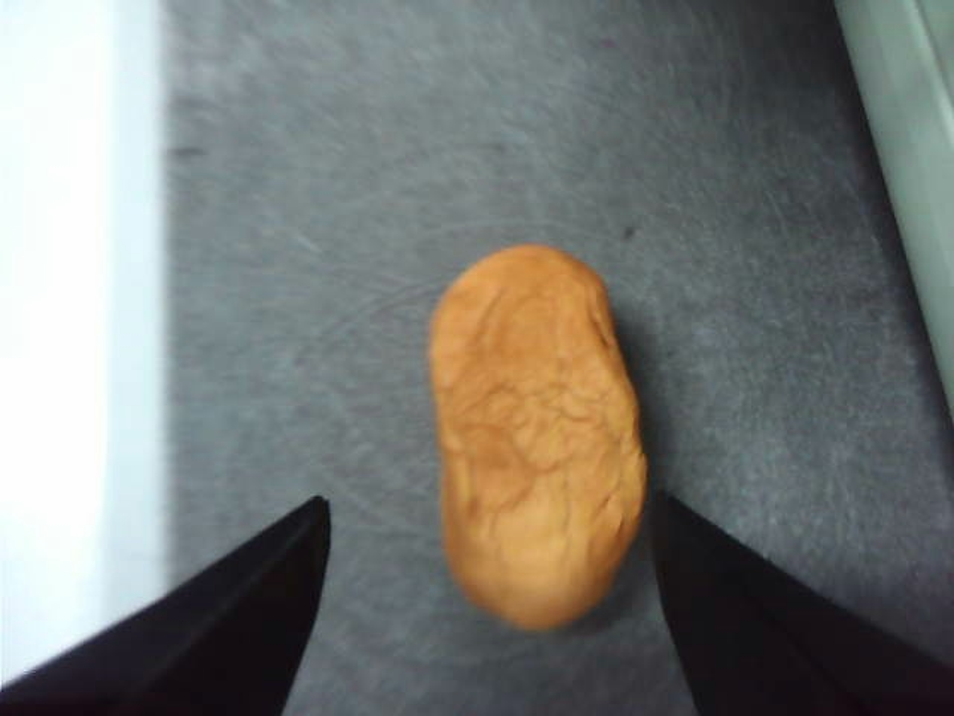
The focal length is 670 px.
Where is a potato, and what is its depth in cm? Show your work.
Location: (538, 410)
Opposite edges: (525, 245), (554, 627)
Apparent size = sqrt((554 - 525)**2 + (627 - 245)**2) = 383 px
Actual size ~ 8.9 cm
Distance from the camera = focal length * actual size / apparent size = 670 * 8.9 / 383 = 15.6 cm
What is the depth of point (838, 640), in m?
0.074
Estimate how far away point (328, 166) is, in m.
0.217
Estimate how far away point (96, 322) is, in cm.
20.5
